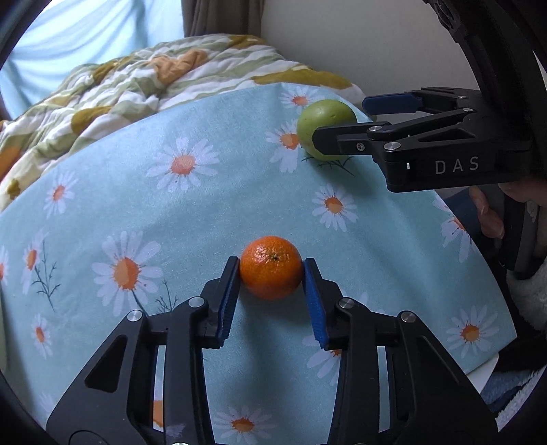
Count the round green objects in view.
One
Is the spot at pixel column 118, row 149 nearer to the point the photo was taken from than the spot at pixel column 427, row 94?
No
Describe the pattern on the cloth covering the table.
The cloth has white daisies with orange centres on a blue background.
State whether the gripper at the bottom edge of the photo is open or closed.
Partly open
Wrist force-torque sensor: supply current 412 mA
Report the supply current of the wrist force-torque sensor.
The wrist force-torque sensor's supply current is 412 mA.
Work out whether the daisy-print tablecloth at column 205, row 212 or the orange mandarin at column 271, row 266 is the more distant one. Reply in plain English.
Farther: the daisy-print tablecloth
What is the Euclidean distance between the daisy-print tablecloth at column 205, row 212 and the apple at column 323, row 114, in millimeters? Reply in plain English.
~114 millimetres
